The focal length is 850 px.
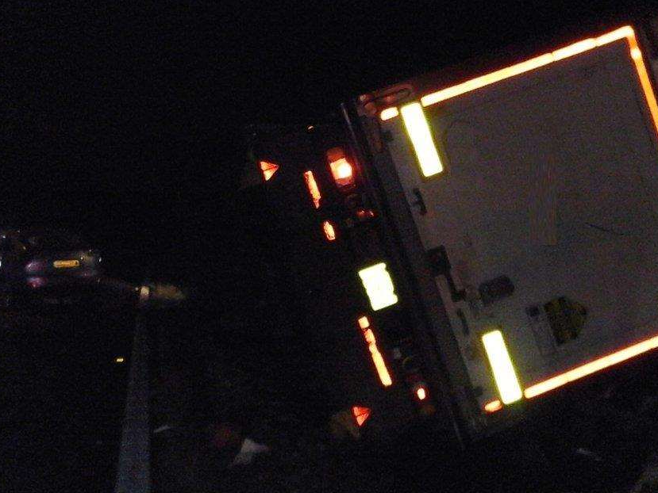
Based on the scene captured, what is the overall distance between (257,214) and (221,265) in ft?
18.7

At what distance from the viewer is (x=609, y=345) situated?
5.31 meters

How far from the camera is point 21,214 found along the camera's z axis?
38.2 meters

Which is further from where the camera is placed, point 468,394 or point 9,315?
point 9,315

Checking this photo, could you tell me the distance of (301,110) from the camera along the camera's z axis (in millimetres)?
13554

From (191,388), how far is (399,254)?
4446mm

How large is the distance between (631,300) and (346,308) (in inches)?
71.4

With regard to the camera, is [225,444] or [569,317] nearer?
[569,317]

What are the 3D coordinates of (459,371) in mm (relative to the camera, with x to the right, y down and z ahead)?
(793, 762, 5176)

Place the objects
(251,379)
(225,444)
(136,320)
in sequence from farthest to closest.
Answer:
1. (136,320)
2. (251,379)
3. (225,444)

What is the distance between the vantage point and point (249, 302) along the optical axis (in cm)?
1135

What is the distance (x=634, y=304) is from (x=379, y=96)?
6.77 ft

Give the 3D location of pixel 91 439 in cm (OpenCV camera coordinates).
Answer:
(-205, 167, 729)

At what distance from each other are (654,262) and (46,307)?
12293mm

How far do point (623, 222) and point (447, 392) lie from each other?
5.09 ft

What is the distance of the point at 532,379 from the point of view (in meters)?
5.22

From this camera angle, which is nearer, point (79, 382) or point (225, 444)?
point (225, 444)

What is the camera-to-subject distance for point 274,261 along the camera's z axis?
343 inches

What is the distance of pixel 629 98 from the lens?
5.36m

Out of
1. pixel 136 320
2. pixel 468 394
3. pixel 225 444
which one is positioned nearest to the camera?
pixel 468 394

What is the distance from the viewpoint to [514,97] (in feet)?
17.3

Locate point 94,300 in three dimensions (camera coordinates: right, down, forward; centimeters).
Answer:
(-450, 103, 1616)

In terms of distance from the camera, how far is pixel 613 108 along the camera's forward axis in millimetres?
5350
